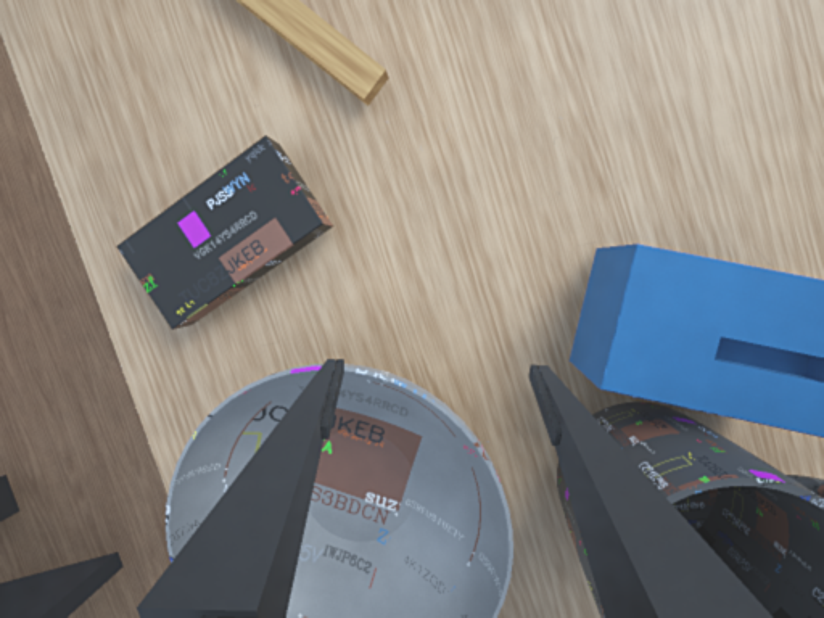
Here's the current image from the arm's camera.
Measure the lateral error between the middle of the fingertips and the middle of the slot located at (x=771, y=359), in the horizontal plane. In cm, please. ~14.2 cm
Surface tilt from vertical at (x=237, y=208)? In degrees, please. ~90°
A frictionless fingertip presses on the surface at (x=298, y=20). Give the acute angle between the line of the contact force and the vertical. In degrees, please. ~0°
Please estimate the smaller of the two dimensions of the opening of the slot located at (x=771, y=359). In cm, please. ~1.1 cm
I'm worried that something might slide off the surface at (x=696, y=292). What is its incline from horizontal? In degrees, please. ~0°
